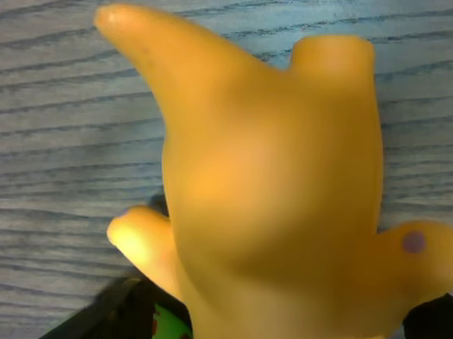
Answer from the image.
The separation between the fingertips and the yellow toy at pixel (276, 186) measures 3.3 centimetres.
